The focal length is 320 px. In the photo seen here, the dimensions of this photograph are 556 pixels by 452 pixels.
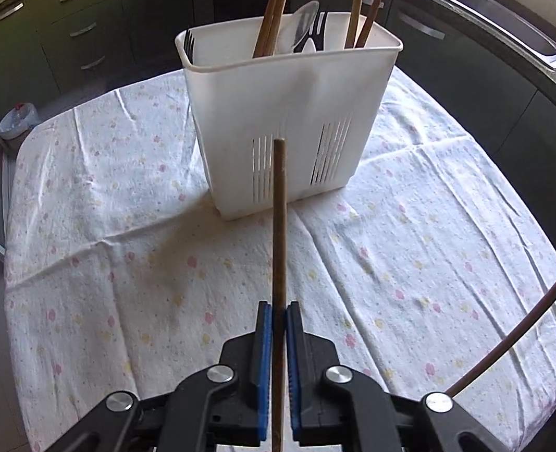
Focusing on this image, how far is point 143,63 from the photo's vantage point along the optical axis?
1.584 meters

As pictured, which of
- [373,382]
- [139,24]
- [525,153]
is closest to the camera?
[373,382]

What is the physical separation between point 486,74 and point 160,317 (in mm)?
712

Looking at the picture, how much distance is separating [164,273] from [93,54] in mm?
1701

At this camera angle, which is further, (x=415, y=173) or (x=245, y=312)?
(x=415, y=173)

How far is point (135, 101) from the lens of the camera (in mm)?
373

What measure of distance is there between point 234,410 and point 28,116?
5.711 feet

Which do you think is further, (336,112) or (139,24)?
(139,24)

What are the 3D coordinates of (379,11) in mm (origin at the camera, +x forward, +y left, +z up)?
(651, -255, 543)

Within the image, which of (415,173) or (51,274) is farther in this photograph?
(415,173)

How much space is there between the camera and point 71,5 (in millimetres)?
1031

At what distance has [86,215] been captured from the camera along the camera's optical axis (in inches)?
10.92

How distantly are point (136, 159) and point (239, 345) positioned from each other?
28.8 cm

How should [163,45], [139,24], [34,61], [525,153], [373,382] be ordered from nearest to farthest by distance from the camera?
1. [373,382]
2. [525,153]
3. [34,61]
4. [139,24]
5. [163,45]

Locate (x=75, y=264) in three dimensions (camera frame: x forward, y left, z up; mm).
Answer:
(250, 185, -34)

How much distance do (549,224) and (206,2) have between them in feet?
5.576

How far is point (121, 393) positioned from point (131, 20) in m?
1.845

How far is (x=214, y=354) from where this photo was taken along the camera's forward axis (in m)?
0.222

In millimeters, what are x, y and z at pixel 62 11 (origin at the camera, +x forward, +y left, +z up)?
(1021, 1035, 1047)

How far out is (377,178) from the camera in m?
0.315

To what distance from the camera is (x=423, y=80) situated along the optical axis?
2.182 feet

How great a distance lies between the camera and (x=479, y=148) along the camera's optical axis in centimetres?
36.0

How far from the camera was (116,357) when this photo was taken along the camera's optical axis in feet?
0.697
